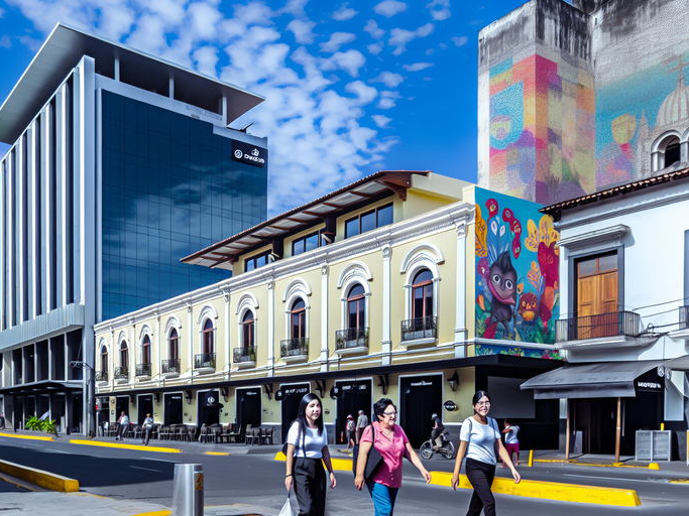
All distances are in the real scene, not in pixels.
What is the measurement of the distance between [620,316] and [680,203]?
3804 mm

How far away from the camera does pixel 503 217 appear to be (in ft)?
85.4

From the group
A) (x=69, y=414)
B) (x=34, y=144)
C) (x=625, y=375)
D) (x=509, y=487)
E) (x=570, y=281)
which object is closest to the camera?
(x=509, y=487)

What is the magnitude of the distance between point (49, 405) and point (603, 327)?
55.2 m

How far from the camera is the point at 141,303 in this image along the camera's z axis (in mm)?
66098

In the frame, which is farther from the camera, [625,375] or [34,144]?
[34,144]

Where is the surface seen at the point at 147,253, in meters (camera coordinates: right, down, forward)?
(-18.45, -0.42, 67.97)

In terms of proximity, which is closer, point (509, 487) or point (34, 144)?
point (509, 487)

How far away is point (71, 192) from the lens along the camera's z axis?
6509 cm

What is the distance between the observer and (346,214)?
32.7 m

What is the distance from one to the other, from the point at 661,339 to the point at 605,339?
158cm

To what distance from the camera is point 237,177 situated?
251 feet

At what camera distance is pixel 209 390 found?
38.9 metres

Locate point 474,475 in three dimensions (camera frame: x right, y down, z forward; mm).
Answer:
(1365, 2281, 7646)

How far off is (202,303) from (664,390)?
25.9 metres

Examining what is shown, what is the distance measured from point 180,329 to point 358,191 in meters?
17.7

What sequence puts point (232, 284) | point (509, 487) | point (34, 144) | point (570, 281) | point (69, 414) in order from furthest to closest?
point (34, 144)
point (69, 414)
point (232, 284)
point (570, 281)
point (509, 487)

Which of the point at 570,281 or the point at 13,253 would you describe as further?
the point at 13,253

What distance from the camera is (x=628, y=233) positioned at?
2294 cm

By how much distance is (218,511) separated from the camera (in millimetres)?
10308

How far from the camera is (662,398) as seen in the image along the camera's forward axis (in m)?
21.5

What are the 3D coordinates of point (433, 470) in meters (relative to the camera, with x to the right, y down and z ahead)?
(2.35, 5.63, 19.29)

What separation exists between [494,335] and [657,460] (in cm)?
653
